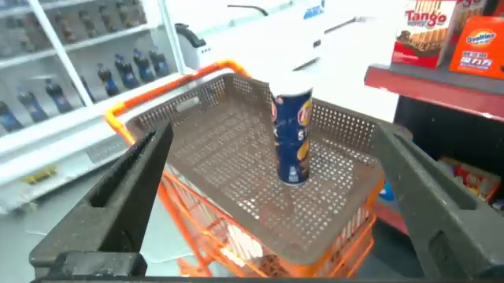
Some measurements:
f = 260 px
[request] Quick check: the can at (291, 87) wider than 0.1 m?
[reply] no
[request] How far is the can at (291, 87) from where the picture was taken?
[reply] Somewhere near 39.1 cm.
